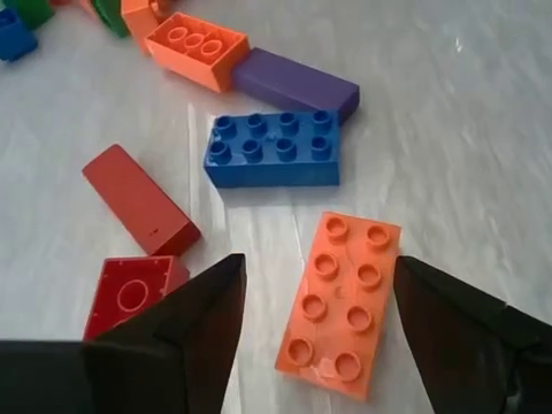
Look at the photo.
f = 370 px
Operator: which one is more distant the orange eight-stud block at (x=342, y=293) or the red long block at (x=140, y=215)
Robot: red long block
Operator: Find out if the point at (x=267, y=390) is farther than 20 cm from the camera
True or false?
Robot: false
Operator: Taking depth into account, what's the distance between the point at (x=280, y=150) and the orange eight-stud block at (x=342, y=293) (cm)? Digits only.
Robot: 7
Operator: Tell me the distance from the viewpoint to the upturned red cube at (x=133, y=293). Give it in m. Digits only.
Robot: 0.15
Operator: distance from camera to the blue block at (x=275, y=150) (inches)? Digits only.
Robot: 7
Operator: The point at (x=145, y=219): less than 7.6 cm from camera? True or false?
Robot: false
